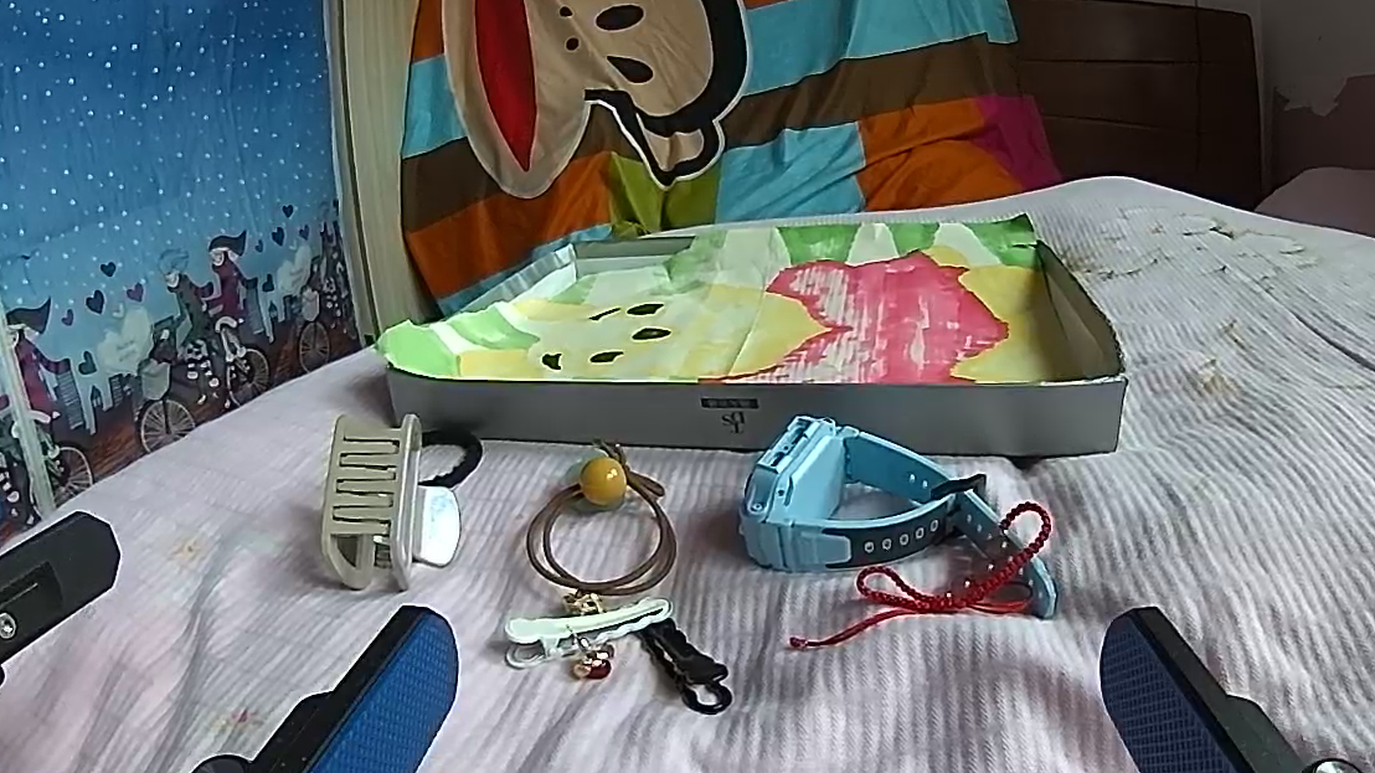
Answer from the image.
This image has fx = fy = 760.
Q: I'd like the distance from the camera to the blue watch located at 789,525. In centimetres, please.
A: 23.9 centimetres.
